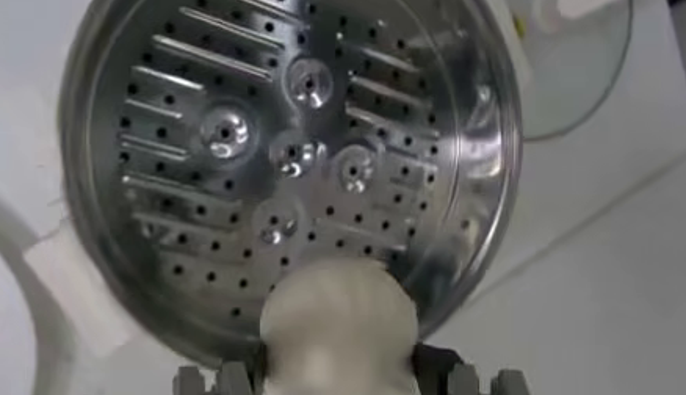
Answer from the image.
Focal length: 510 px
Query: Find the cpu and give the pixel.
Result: cpu not found
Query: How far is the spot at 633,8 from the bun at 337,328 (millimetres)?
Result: 645 millimeters
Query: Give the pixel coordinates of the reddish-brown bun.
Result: no reddish-brown bun visible
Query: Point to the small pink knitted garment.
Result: no small pink knitted garment in view
